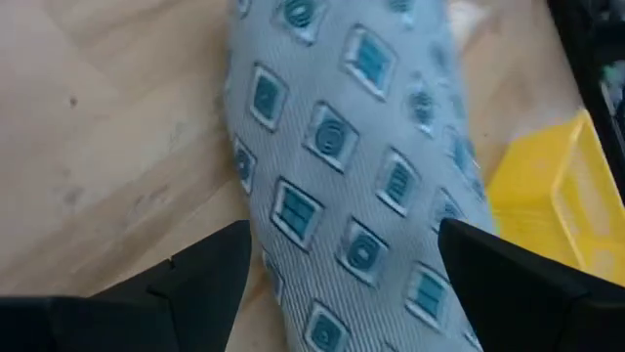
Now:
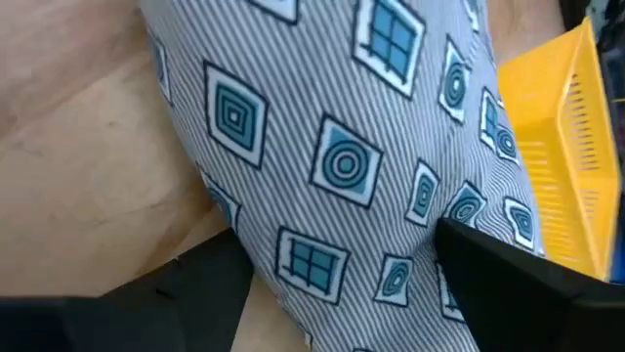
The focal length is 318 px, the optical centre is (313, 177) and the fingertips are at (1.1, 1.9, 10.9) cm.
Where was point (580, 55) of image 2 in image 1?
[580, 141]
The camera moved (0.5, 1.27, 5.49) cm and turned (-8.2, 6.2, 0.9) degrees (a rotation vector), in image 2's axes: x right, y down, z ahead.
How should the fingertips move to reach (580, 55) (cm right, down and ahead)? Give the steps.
Same point in image 1: (580, 141)
Lens distortion: small
Corrected for the turn = (580, 141) rotated by (8.2, -6.2, -0.9) degrees = (531, 95)
Disparity in x = 531 − 580 = -49 px
Pixels from centre = 531 − 313 = 218 px
Depth = (focal length × move right − pixels from centre × move ahead) / disparity = (318 × 0.5 − 218 × 5.49) / (-49) = (159 − 1196.82) / (-49) = -1037.82 / (-49) = 21.2 cm
Right of the camera ≈ 18.1 cm
Down from the camera ≈ -8.3 cm
From the fingertips = (right, down, depth) − fingertips = (18.1, -8.3, 21.2) − (1.1, 1.9, 10.9) = (17.0, -10.2, 10.3) cm
Between the fingers? no
